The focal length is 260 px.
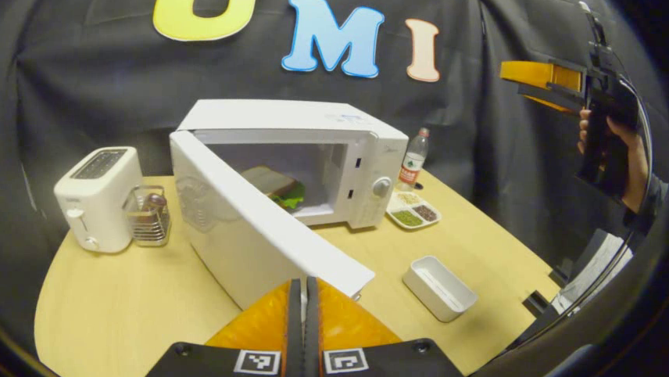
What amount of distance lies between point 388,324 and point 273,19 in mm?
903

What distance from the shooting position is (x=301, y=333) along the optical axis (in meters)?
0.09

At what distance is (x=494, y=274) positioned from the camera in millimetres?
521

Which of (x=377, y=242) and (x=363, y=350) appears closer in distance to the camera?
(x=363, y=350)

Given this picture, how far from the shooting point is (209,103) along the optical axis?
51.8 centimetres

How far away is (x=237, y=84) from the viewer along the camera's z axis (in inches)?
24.60

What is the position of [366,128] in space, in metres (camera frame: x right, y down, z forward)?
(0.068, -0.137, 0.494)

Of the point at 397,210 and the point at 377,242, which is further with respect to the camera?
the point at 397,210

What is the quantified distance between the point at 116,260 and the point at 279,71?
0.72 m

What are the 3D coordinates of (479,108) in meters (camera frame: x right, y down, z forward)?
(0.752, -0.433, 1.056)

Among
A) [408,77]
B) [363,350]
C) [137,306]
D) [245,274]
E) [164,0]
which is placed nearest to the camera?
[363,350]

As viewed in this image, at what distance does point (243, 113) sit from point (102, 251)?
0.47m

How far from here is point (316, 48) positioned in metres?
0.68

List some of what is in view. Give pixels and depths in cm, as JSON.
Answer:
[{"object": "white microwave oven", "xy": [300, 157], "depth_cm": 67.0}]

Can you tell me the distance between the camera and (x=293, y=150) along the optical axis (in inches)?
25.81

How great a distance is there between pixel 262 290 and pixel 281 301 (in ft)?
0.39

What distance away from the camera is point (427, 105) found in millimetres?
962

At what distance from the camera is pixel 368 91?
0.83 meters
